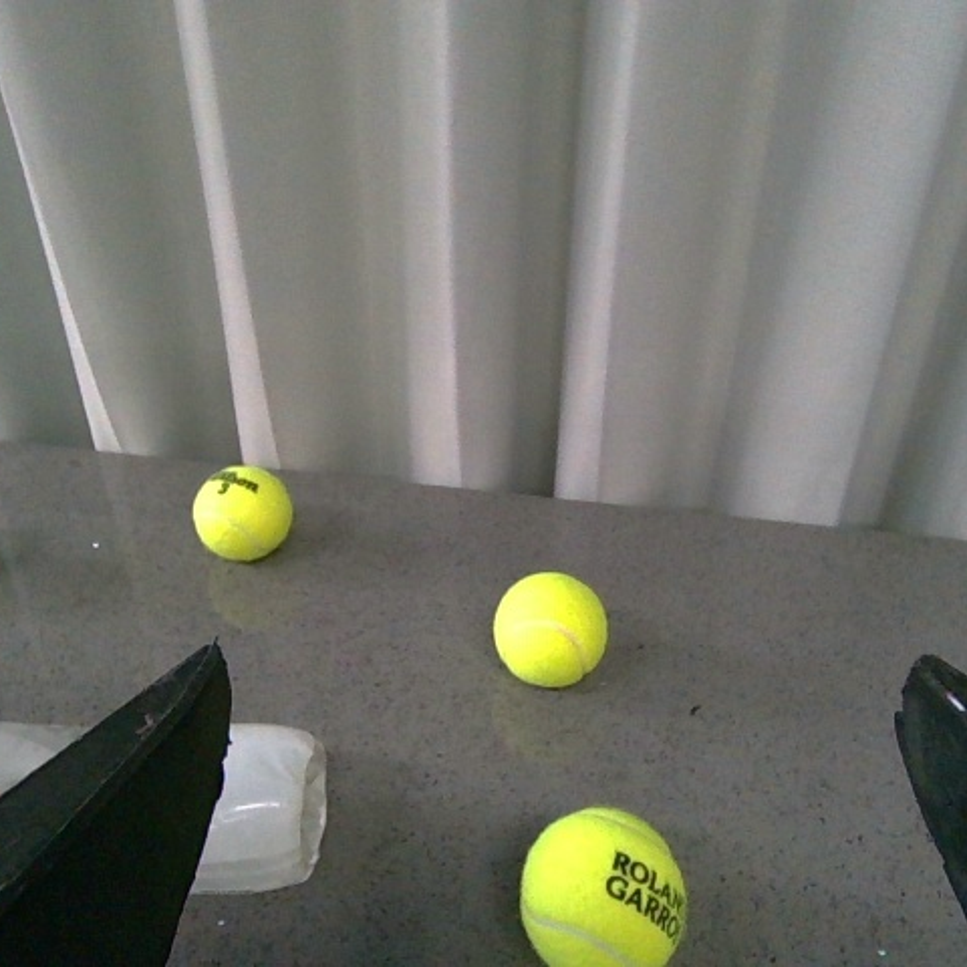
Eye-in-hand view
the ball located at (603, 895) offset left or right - Right 4 centimeters.
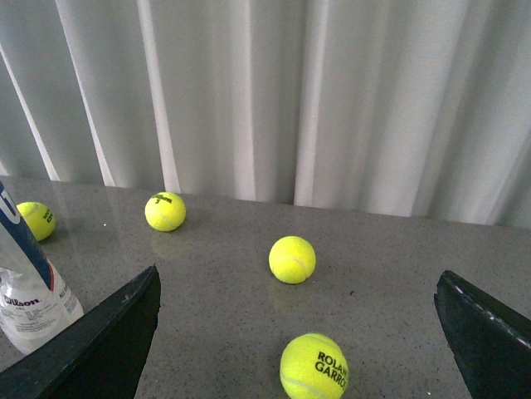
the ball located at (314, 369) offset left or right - Right 4 centimeters.
